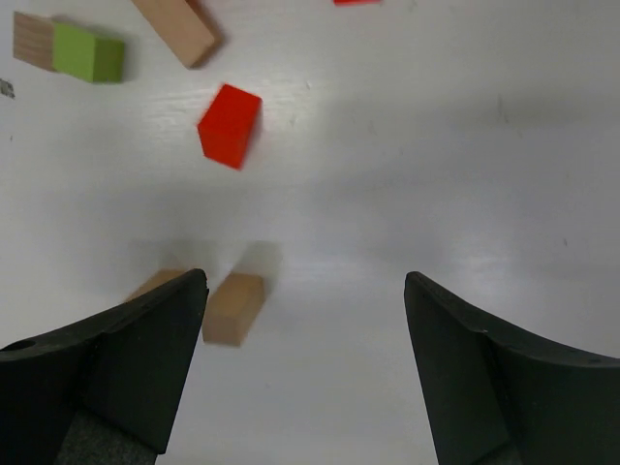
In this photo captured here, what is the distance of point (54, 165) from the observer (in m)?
0.265

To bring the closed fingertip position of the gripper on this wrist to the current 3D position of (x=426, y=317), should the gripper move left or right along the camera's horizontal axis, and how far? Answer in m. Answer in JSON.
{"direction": "right", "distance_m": 0.039}

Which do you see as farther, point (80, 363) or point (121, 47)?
point (121, 47)

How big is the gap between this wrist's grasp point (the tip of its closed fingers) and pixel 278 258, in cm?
11.6

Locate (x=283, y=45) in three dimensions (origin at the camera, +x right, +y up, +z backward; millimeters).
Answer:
(-20, 104, -213)

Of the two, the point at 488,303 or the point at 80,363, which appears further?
the point at 488,303

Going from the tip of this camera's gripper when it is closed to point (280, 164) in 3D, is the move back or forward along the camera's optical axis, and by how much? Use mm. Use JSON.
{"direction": "forward", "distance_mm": 89}

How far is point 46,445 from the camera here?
0.066m

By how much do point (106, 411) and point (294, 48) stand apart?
19.5 centimetres

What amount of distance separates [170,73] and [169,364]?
18.3 cm

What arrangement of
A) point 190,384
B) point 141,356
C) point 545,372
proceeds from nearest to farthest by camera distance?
point 545,372, point 141,356, point 190,384

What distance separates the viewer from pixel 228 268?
27.3 cm

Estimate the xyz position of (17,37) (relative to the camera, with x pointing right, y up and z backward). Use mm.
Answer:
(-168, 108, -211)

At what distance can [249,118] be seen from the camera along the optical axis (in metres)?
0.219

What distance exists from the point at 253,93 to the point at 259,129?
21 mm

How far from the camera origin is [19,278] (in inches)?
12.18

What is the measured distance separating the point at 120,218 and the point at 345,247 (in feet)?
0.535

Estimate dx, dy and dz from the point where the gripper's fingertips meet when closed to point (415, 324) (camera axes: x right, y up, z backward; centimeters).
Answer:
(3.9, -1.3, 1.8)

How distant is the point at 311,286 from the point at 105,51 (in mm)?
190

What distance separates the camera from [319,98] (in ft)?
0.722

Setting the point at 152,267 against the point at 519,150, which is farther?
the point at 152,267

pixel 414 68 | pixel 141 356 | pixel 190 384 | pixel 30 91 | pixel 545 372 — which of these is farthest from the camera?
pixel 190 384

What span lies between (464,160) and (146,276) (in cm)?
23.8

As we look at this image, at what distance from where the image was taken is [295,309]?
0.276 m

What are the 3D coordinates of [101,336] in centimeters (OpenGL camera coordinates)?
(-4.7, -2.3, -8.1)

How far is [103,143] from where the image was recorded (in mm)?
253

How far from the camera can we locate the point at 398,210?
9.32 inches
